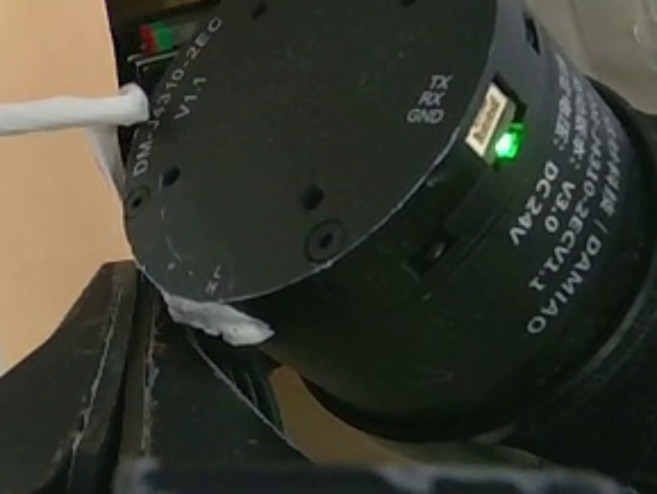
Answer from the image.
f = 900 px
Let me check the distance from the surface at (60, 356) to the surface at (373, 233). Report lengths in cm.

4 centimeters

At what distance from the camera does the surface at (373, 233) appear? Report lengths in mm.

101 millimeters

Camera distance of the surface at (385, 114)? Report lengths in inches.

4 inches

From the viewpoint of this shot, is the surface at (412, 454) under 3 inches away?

nope

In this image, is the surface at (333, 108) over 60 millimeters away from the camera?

yep

